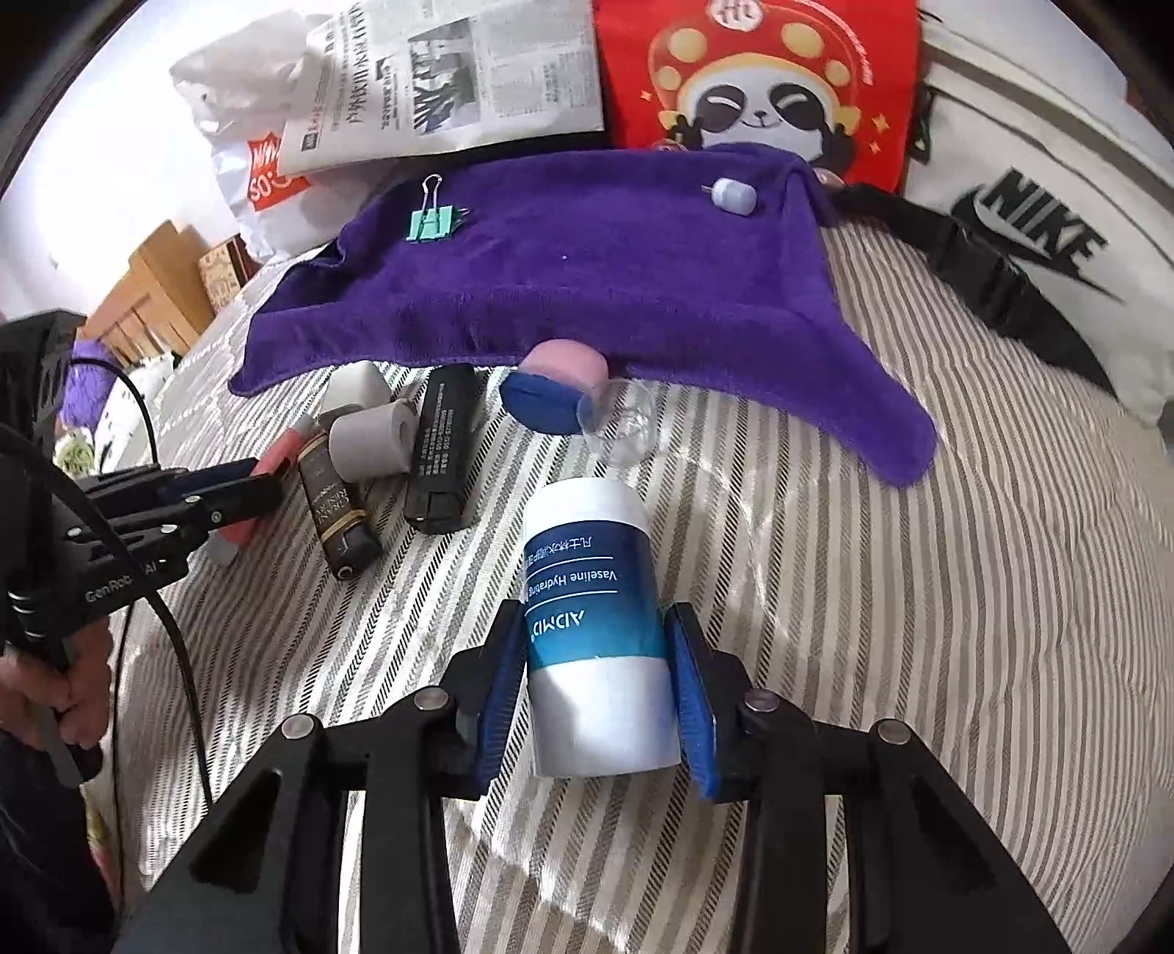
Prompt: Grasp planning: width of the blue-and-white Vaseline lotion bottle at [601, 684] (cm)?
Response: 3.0 cm

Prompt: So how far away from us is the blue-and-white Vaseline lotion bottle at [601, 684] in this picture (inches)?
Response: 3.4 in

